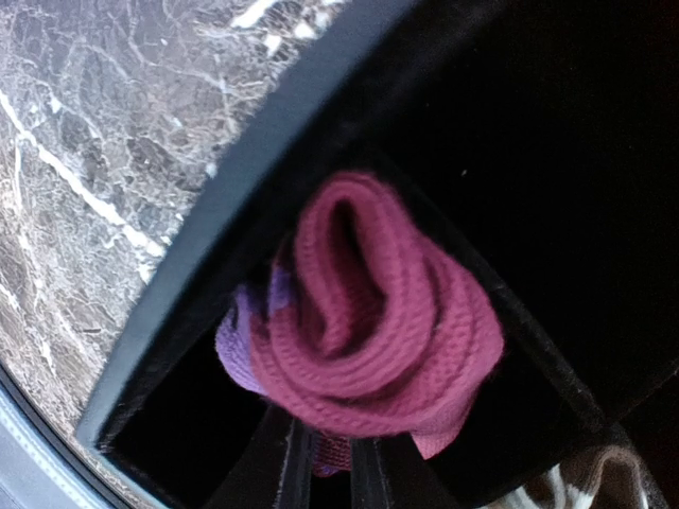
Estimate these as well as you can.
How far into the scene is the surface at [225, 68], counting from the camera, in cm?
10.6 cm
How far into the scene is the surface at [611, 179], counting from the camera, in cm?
8.9 cm
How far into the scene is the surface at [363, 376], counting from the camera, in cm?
4.5 cm
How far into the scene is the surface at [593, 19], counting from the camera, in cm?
7.5 cm
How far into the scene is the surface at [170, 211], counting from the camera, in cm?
12.6 cm
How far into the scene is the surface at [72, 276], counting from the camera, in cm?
15.0 cm
